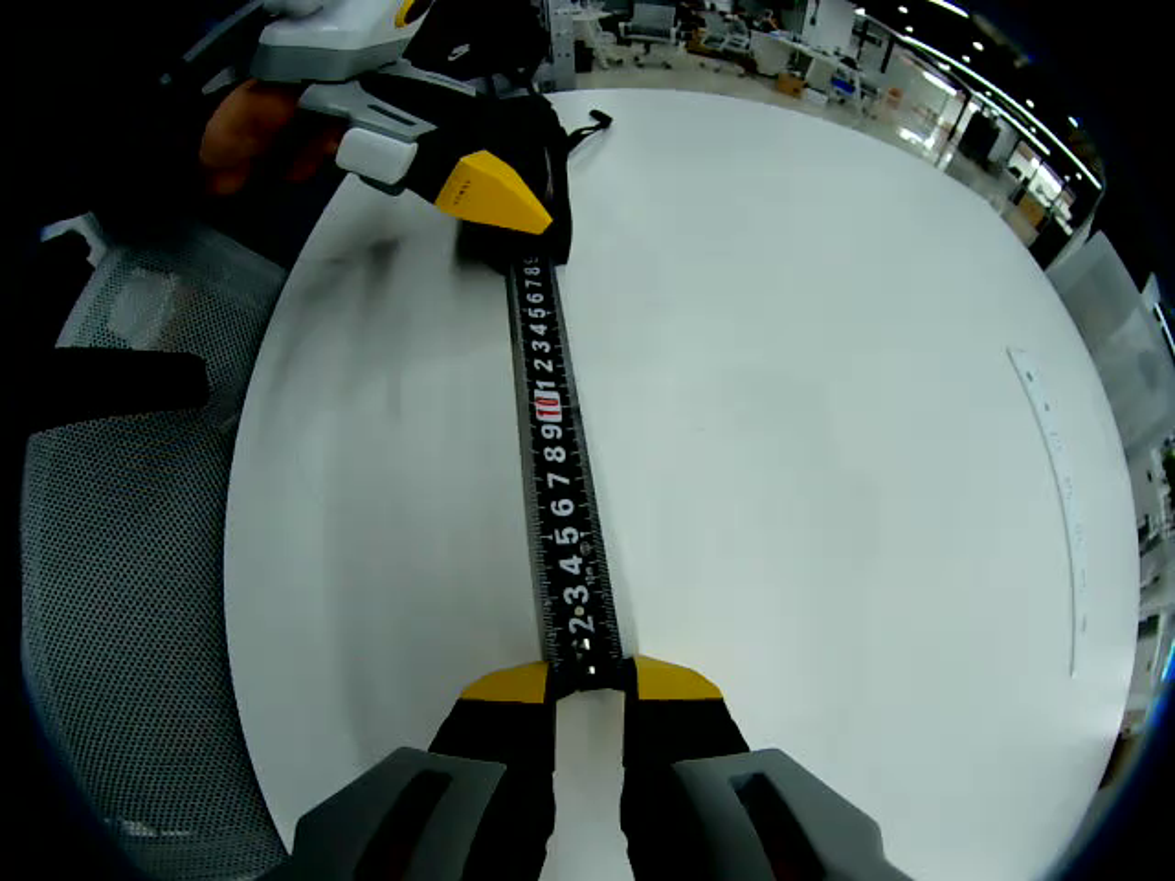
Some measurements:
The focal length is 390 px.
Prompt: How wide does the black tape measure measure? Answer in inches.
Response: 0.9

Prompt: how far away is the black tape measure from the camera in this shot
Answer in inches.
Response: 4.7

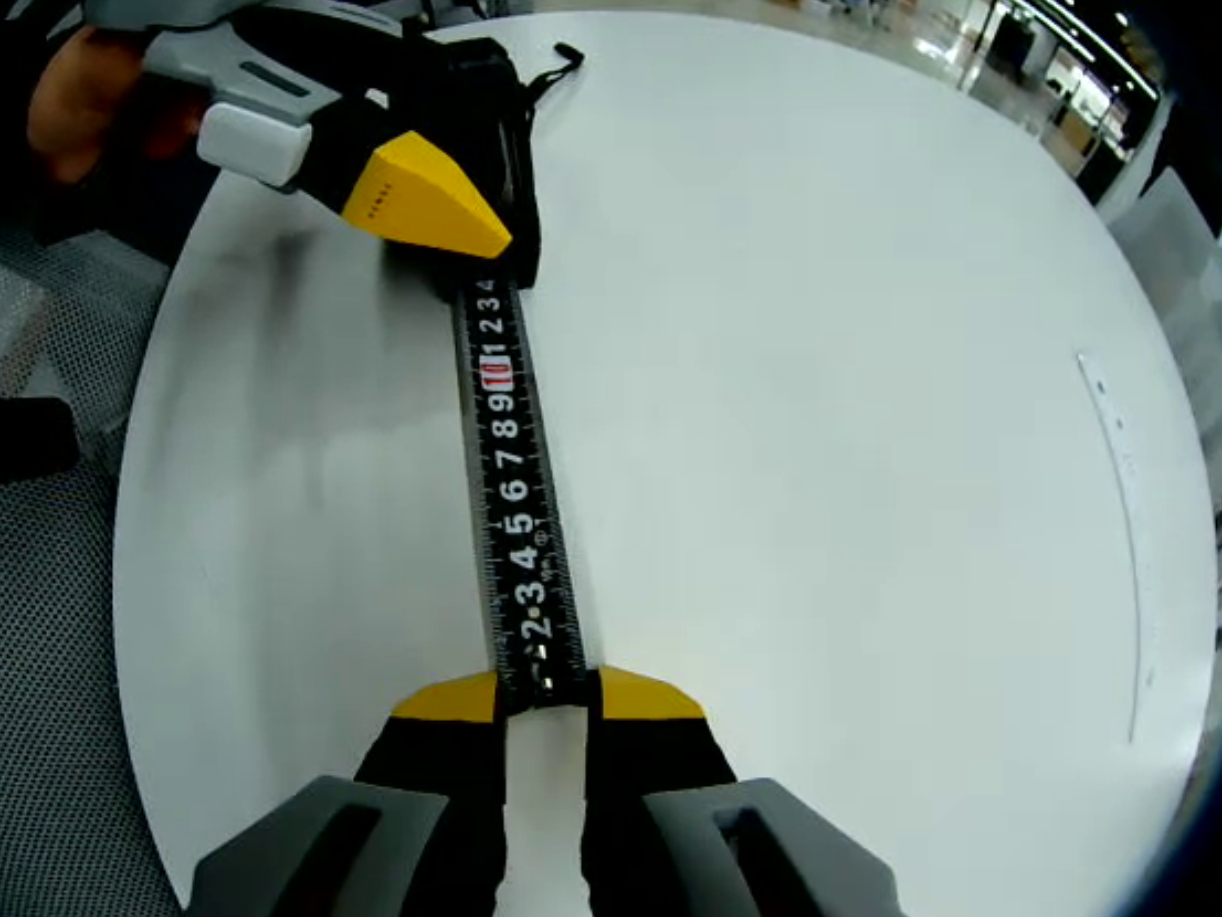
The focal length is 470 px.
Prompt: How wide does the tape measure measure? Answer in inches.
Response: 0.8

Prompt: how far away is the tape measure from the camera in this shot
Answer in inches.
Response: 4.2

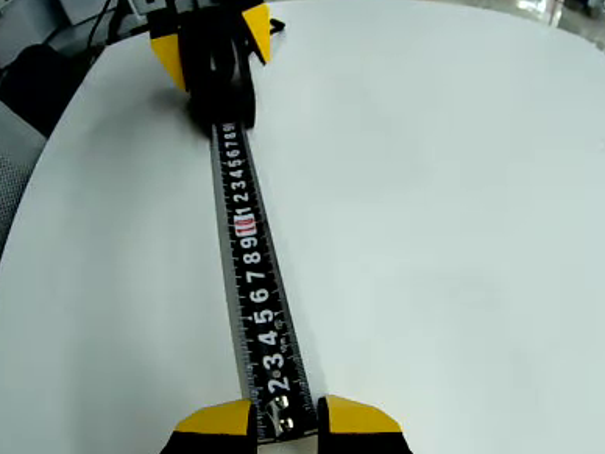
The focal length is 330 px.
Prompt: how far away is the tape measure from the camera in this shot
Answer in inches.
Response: 4.8

